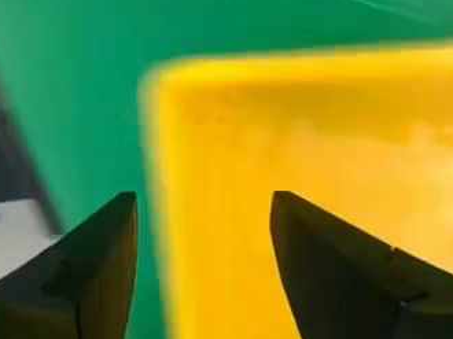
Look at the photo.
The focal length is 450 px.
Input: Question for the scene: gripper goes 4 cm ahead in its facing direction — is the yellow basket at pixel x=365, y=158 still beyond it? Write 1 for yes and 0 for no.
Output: 1
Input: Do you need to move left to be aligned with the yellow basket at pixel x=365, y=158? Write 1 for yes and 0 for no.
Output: 0
